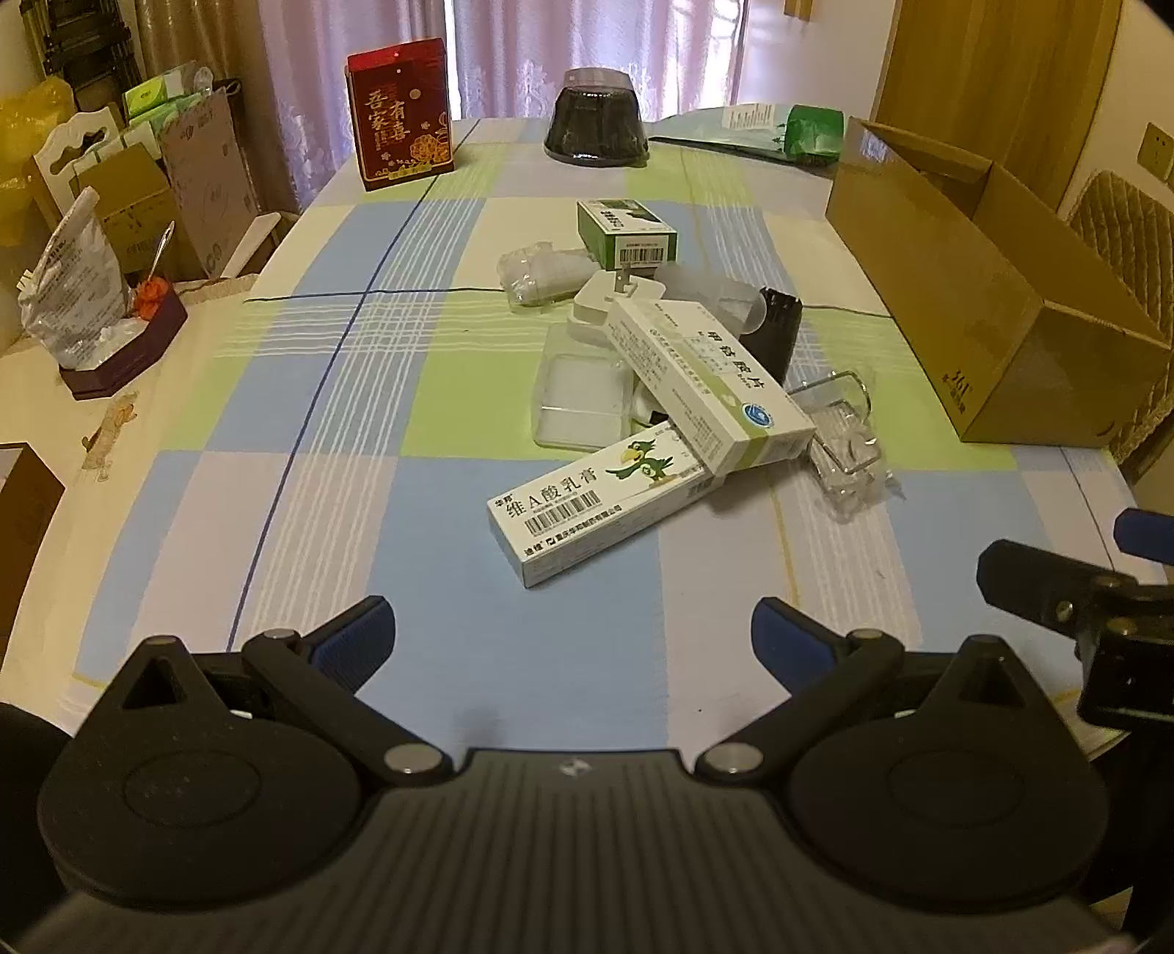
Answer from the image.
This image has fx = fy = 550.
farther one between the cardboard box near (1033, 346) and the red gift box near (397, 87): The red gift box.
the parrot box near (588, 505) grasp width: 4.6 cm.
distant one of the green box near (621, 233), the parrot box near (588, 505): The green box.
